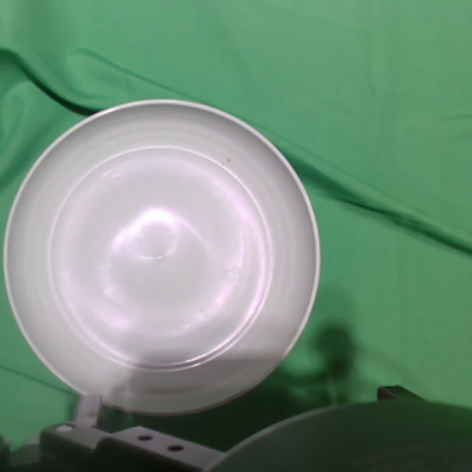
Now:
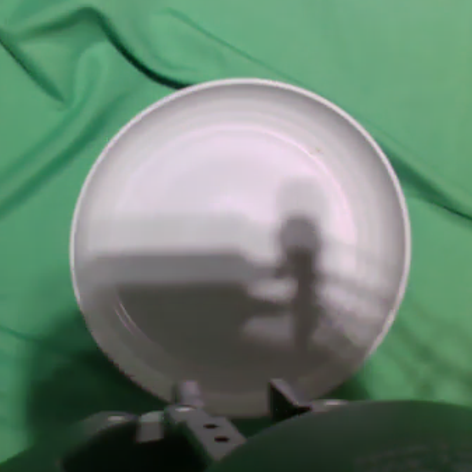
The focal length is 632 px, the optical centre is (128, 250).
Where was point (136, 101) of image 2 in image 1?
[57, 130]
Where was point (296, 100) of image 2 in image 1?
[199, 117]
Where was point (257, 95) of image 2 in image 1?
[164, 116]
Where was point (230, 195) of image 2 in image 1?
[152, 209]
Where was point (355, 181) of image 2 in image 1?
[264, 186]
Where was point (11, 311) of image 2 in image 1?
out of view
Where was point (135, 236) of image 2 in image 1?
[67, 253]
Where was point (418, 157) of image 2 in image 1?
[322, 161]
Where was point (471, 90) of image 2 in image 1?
[363, 96]
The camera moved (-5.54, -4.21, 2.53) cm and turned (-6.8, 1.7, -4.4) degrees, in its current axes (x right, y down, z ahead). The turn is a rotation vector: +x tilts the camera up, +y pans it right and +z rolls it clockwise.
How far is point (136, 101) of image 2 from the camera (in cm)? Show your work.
Same point in image 1: (57, 130)
Lens distortion: small
Corrected for the turn = (57, 130) rotated by (6.8, -1.7, 4.4) degrees = (48, 43)
Disparity in x = 48 - 136 = -88 px
Pixels from centre = 48 - 128 = -80 px
Depth = (focal length * move right - pixels from centre * move ahead) / disparity = (632 * (-5.54) - (-80) * 2.53) / (-88) = (-3501.28 - (-202.4)) / (-88) = -3298.88 / (-88) = 37.5 cm
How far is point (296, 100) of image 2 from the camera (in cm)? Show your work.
Same point in image 1: (199, 117)
Lens distortion: small
Corrected for the turn = (199, 117) rotated by (6.8, -1.7, 4.4) degrees = (195, 42)
Disparity in x = 195 - 296 = -101 px
Pixels from centre = 195 - 128 = 67 px
Depth = (focal length * move right - pixels from centre * move ahead) / disparity = (632 * (-5.54) - 67 * 2.53) / (-101) = (-3501.28 - 169.51) / (-101) = -3670.79 / (-101) = 36.3 cm
